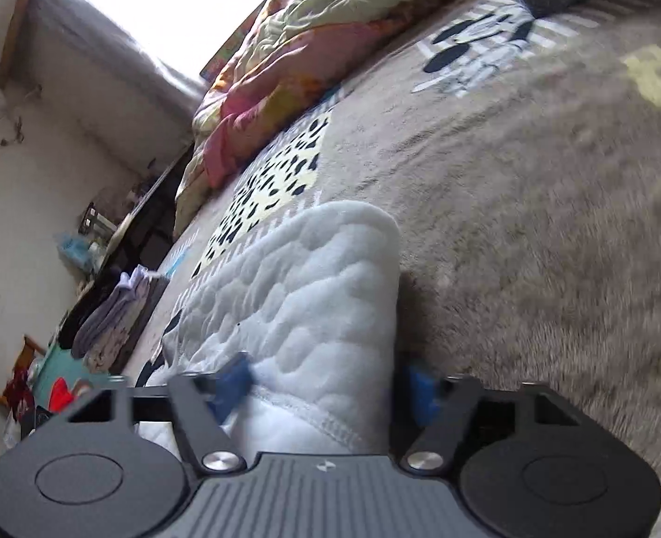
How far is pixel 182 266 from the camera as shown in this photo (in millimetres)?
693

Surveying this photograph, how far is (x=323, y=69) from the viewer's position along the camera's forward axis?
2.108 ft

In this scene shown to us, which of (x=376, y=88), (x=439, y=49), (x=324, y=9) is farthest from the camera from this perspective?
(x=324, y=9)

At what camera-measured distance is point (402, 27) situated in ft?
1.783

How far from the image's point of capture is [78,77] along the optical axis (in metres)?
1.560

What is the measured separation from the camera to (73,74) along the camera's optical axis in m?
1.537

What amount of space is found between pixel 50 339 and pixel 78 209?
839 millimetres

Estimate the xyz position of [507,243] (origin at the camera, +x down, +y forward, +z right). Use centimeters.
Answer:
(-1.2, 14.0, 7.8)

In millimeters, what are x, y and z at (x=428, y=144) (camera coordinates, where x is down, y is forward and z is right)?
(-93, 241, 73)

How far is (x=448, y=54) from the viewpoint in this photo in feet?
1.062

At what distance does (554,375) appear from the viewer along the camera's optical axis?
0.306ft

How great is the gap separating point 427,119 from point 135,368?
56.7 cm

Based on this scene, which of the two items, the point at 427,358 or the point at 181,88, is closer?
the point at 427,358

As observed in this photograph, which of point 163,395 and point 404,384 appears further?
point 404,384

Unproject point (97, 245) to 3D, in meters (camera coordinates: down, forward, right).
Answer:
(-0.131, 1.516, -1.209)

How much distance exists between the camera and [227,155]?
2.915ft

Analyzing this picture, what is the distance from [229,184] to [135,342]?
1.540 feet

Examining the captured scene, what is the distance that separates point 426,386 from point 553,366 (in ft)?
0.152

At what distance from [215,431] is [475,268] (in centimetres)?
12.5

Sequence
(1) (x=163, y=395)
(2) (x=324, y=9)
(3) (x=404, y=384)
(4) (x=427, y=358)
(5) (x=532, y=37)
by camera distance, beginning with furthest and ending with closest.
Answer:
(2) (x=324, y=9) → (5) (x=532, y=37) → (4) (x=427, y=358) → (3) (x=404, y=384) → (1) (x=163, y=395)

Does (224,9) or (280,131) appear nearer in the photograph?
(280,131)

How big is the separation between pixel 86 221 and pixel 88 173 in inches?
21.17

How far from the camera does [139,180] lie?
6.972 feet
